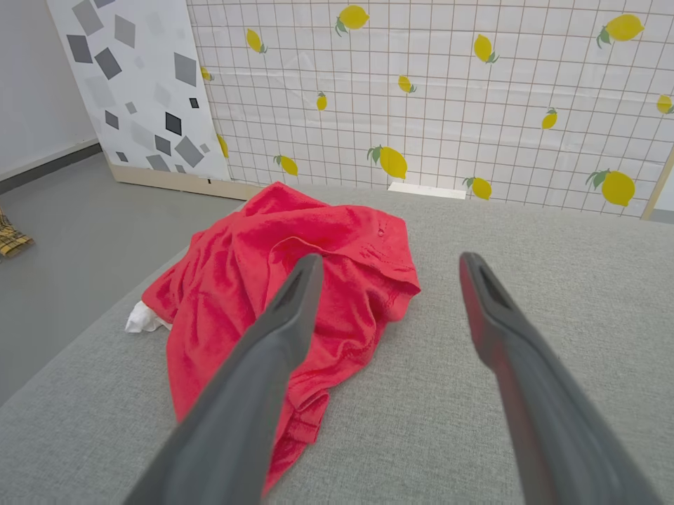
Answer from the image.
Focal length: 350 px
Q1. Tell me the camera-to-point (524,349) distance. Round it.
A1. 8 centimeters

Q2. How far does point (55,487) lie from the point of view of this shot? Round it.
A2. 22 centimeters

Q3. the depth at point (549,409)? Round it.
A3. 6 centimeters

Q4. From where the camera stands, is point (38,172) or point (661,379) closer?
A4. Point (661,379)

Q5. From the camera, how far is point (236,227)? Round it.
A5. 26 centimeters

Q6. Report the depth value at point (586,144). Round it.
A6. 76 centimeters

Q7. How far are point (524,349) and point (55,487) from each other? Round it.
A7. 28 centimeters

